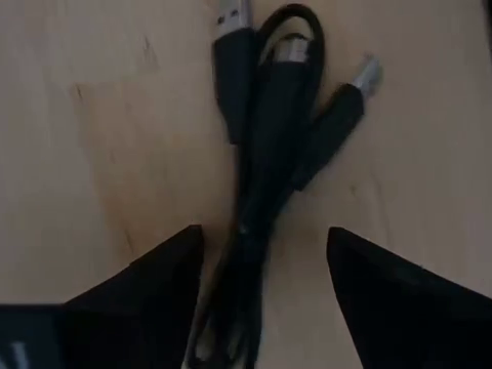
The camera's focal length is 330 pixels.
Which ways, and how much each, should the gripper shift so its fingertips land on the silver plug at <366, 81> (millimeters)? Roughly is fine. 34 millimeters to the right, 51 millimeters up, 25 millimeters forward.
